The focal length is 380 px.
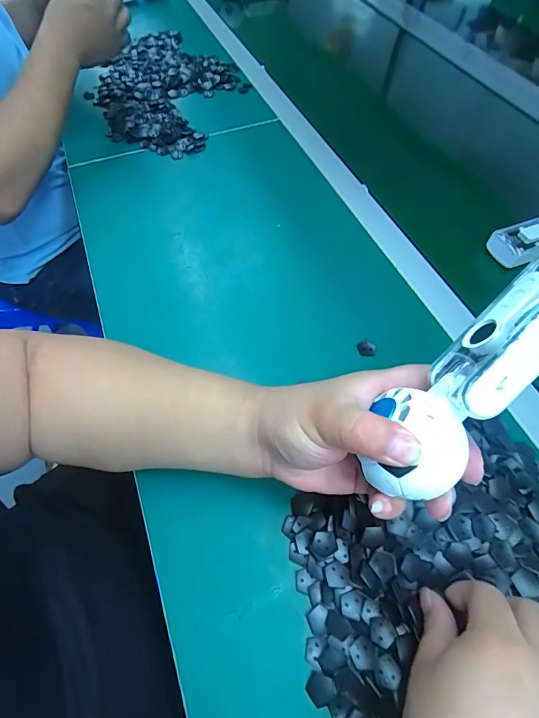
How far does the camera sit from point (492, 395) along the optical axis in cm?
21.5

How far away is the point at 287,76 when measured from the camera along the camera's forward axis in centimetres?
118.1

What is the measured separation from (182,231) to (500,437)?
0.430m

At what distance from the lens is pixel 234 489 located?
33.8cm

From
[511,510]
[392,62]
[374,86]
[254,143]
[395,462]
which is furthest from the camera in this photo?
[374,86]

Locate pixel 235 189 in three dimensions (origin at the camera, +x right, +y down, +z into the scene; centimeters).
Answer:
(-5.0, -24.1, 53.2)

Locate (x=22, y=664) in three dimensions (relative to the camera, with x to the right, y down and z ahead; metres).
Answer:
(-0.141, 0.173, 0.219)

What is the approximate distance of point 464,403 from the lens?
21.7 centimetres

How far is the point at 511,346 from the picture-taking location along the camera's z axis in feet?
0.685

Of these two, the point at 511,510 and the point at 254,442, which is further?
the point at 511,510

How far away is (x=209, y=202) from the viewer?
522 mm

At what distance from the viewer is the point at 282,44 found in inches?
40.28

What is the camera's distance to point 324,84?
3.951 ft

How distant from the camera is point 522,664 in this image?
0.722ft

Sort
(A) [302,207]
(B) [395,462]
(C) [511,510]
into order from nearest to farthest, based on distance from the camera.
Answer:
(B) [395,462] → (C) [511,510] → (A) [302,207]

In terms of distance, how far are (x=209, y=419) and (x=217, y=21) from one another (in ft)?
3.636

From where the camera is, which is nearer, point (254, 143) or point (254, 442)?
point (254, 442)

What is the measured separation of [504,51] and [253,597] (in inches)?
56.91

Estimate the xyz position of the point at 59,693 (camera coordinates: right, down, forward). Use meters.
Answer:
(-0.128, 0.202, 0.234)

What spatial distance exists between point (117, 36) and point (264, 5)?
0.534 metres

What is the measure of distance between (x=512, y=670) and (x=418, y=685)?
0.053 m

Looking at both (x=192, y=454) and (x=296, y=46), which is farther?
(x=296, y=46)

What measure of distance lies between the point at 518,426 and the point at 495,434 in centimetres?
3.3
